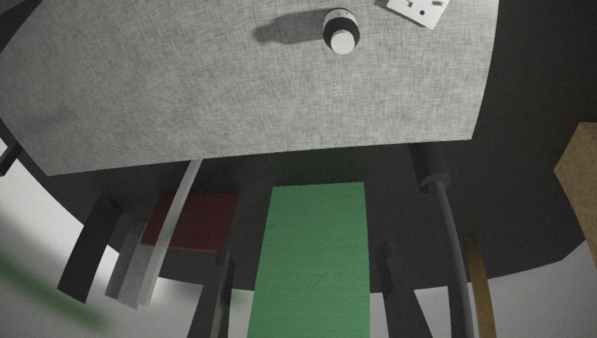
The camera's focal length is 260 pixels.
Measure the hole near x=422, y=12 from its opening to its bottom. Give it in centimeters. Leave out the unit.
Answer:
1.5
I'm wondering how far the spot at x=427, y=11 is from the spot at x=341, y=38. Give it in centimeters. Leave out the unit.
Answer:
16.8
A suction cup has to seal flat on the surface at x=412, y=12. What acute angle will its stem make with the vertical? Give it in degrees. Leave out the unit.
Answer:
0
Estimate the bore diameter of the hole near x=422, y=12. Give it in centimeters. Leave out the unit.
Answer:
0.9
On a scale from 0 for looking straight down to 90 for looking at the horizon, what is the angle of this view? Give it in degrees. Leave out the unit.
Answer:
48
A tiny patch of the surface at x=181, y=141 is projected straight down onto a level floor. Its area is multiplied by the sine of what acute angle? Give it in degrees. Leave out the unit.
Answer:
90
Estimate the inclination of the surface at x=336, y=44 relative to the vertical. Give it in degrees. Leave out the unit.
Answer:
90
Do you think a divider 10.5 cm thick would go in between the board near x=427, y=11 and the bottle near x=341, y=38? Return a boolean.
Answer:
False
